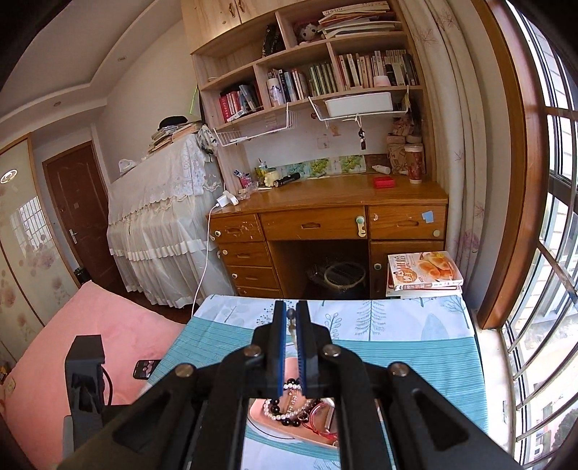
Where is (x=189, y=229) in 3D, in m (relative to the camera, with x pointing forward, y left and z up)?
(1.190, 0.584, 0.114)

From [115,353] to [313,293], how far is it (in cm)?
112.8

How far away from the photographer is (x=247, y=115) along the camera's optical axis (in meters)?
1.015

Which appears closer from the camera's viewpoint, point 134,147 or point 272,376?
point 272,376

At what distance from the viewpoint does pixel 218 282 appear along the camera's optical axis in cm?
137.0

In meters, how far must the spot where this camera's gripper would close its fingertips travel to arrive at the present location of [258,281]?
1.163

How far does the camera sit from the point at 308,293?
1362mm

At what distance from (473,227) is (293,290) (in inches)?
40.50

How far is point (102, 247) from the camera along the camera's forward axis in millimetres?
2361

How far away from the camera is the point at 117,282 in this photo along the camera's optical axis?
2329 mm

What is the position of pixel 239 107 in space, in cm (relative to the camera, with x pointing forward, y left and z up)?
(113.2, 31.1, 87.1)

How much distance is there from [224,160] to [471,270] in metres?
1.453

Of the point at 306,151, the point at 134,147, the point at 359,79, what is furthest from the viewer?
the point at 134,147

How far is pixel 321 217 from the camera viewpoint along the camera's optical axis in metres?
0.917

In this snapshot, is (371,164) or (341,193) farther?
(371,164)

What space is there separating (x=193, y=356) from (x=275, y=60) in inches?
51.12

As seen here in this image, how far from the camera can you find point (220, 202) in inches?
45.99

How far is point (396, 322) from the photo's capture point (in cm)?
38.7

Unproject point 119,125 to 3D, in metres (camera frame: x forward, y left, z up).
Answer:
(1.723, 2.034, 1.467)

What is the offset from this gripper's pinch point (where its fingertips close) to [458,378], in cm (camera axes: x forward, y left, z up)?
(10.6, -27.7, -17.5)

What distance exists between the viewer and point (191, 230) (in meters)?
1.201

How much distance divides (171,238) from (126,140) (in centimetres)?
173.8

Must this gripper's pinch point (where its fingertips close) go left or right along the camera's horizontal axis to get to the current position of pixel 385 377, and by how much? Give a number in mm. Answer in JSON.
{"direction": "right", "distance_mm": 33}

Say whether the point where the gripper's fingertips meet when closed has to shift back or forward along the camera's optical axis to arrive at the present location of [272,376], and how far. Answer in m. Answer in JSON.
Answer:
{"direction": "back", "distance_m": 0.058}

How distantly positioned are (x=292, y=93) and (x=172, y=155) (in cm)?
82.8

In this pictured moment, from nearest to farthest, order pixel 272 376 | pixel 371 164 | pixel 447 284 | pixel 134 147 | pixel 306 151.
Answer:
pixel 272 376 < pixel 447 284 < pixel 371 164 < pixel 306 151 < pixel 134 147

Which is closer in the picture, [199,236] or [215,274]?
[199,236]
